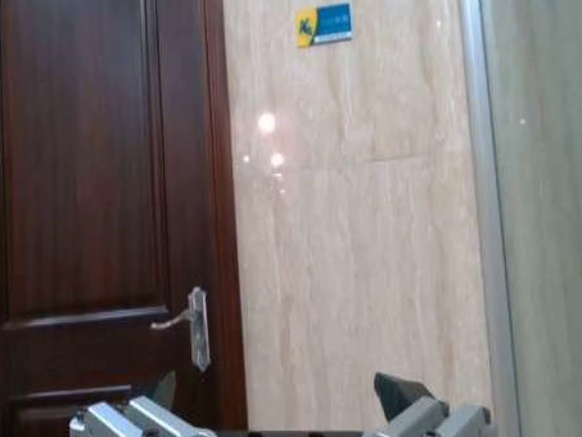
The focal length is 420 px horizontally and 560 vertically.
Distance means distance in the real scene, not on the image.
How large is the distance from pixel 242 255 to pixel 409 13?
507mm

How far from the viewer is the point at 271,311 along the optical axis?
83.0 centimetres

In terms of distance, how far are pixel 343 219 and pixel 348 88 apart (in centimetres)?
20.4

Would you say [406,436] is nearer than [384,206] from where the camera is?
Yes

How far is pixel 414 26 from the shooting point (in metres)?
0.888

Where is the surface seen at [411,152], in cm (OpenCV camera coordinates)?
(24.1, -9.8, 86.2)

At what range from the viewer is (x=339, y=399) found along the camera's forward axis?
2.662ft

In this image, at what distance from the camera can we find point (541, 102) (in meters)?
0.799

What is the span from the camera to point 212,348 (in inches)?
32.34

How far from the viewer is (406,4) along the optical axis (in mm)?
893

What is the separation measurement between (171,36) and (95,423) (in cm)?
96.3

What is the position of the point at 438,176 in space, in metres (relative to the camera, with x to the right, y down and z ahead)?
(0.293, -0.061, 0.856)

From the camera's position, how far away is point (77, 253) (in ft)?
3.092

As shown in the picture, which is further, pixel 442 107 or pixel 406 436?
pixel 442 107

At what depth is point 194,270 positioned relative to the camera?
36.97 inches

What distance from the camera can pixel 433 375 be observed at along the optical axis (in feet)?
2.682

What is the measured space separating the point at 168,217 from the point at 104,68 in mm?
319

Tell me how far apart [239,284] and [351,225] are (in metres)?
0.242

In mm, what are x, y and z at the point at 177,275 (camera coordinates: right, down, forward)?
(-262, 100, 938)

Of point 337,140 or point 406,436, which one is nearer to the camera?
point 406,436

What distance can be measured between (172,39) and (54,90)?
0.307 metres
